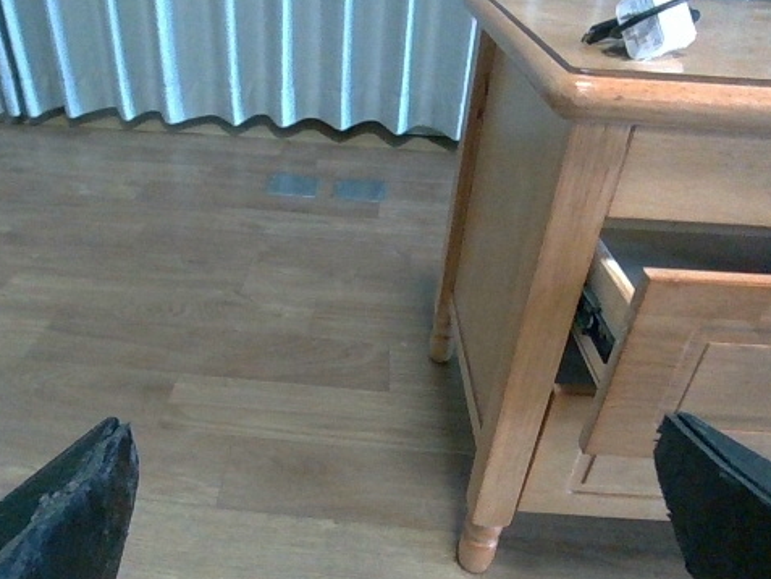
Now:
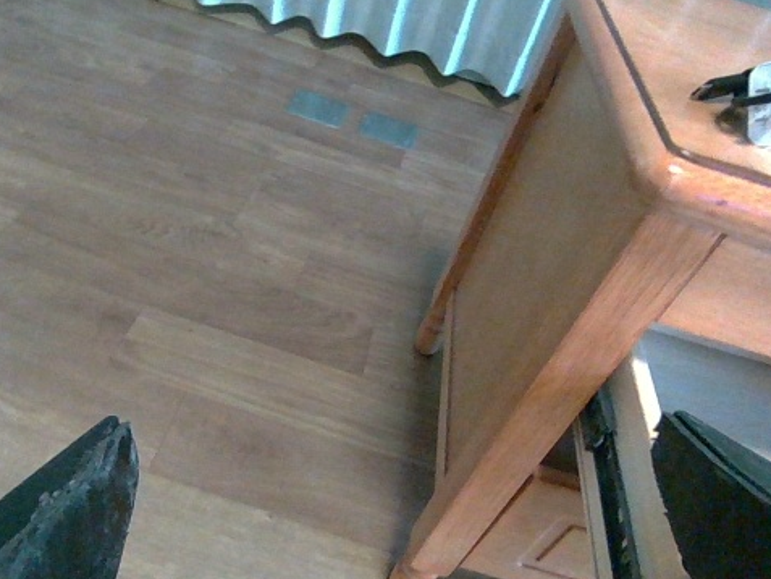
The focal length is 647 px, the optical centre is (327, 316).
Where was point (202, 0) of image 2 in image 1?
[170, 120]
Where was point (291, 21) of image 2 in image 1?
[252, 121]
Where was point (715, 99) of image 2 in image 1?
[600, 41]
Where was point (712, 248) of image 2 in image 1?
[628, 141]
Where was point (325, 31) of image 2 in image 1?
[283, 121]
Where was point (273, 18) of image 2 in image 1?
[235, 121]
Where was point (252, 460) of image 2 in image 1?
[308, 479]
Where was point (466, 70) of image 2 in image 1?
[416, 126]
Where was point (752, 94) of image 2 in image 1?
[621, 22]
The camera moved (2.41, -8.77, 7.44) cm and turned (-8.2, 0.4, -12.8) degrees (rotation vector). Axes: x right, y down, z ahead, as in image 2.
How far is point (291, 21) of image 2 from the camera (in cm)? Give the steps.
In image 1: (252, 121)
Lens distortion: small
Corrected for the turn = (252, 121) rotated by (8.2, -0.4, 12.8) degrees = (301, 2)
Parallax in y = 2 - 21 = -19 px
Pixels from centre = 2 - 316 = -314 px
Depth = (focal length * move down - pixels from centre * move ahead) / parallax = (647 * (-8.77) - (-314) * 7.44) / (-19) = (-5674.19 - (-2336.16)) / (-19) = -3338.03 / (-19) = 175.7 cm
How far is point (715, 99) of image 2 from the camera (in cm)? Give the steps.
In image 1: (600, 41)
Lens distortion: small
Corrected for the turn = (600, 41) rotated by (8.2, -0.4, 12.8) degrees = (681, 0)
Parallax in y = 0 - 99 = -99 px
Pixels from centre = 0 - 316 = -316 px
Depth = (focal length * move down - pixels from centre * move ahead) / parallax = (647 * (-8.77) - (-316) * 7.44) / (-99) = (-5674.19 - (-2351.04)) / (-99) = -3323.15 / (-99) = 33.6 cm
